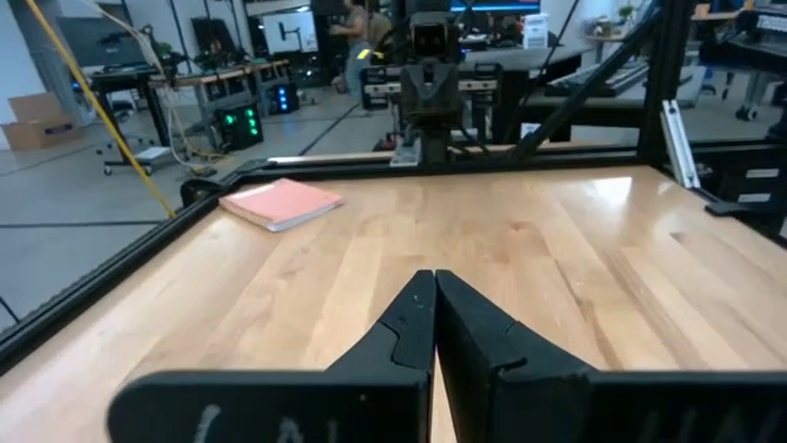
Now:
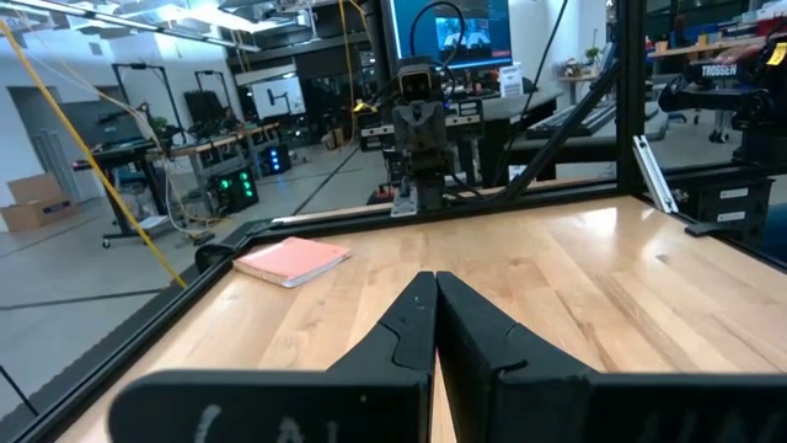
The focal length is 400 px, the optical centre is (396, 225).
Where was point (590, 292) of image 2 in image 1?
[594, 266]
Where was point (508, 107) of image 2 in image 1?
[529, 59]
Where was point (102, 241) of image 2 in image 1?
[104, 168]
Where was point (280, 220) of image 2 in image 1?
[275, 160]
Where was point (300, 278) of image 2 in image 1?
[286, 223]
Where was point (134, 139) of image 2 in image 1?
[137, 64]
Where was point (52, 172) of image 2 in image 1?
[54, 92]
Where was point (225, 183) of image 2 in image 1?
[230, 119]
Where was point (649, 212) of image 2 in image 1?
[668, 185]
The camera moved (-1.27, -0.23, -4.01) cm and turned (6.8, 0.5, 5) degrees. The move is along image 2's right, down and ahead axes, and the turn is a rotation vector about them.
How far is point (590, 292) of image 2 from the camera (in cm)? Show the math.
Same point in image 1: (594, 266)
Lens distortion: small
Corrected for the turn = (594, 266) rotated by (-6.8, -0.5, -5) degrees = (598, 297)
Shift in x = 598 - 590 = 8 px, too small to triangulate
Depth by eye ≈ 44.5 cm
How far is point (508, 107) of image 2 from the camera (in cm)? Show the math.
Same point in image 1: (529, 59)
Lens distortion: small
Corrected for the turn = (529, 59) rotated by (-6.8, -0.5, -5) degrees = (507, 102)
Shift in y = 102 - 107 = -5 px, too small to triangulate
Depth by eye ≈ 113.2 cm
